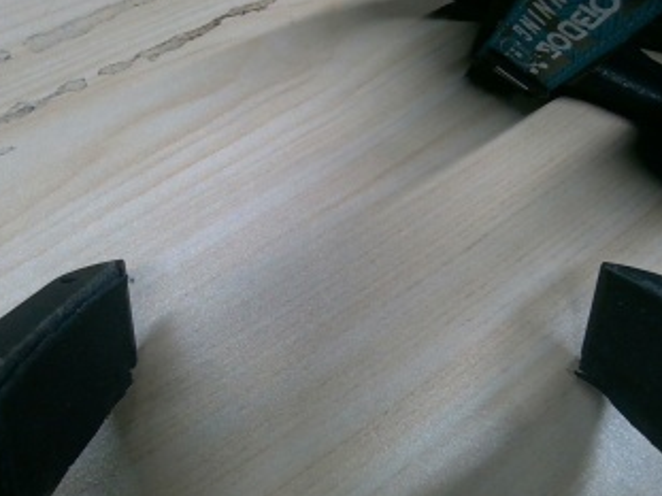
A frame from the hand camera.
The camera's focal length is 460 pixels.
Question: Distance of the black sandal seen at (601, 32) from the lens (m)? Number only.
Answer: 0.108

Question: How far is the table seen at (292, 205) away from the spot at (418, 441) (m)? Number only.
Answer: 0.063

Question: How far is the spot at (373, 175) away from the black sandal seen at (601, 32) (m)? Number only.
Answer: 0.062

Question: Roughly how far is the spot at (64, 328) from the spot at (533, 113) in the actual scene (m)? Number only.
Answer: 0.129

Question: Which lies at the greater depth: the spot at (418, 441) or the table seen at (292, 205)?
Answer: table seen at (292, 205)

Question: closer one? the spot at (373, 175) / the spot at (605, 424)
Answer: spot at (605, 424)

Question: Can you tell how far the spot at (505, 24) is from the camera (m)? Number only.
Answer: 0.119

